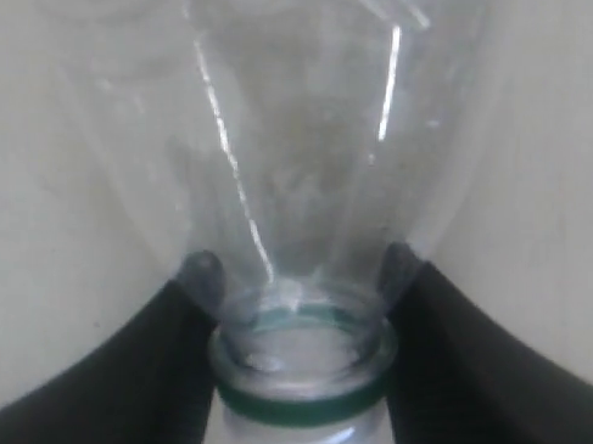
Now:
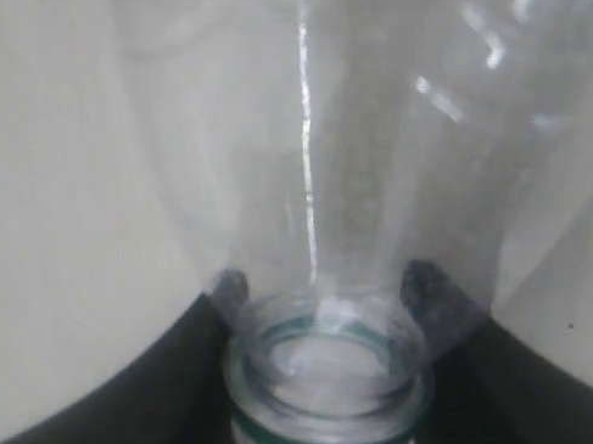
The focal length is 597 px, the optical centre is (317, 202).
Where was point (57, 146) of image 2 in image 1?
out of view
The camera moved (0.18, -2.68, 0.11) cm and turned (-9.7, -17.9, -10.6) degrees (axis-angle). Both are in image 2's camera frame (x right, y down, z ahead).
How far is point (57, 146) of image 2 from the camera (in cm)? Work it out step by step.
Match in image 1: out of view, so can't triangulate
Estimated depth ≈ 16.1 cm
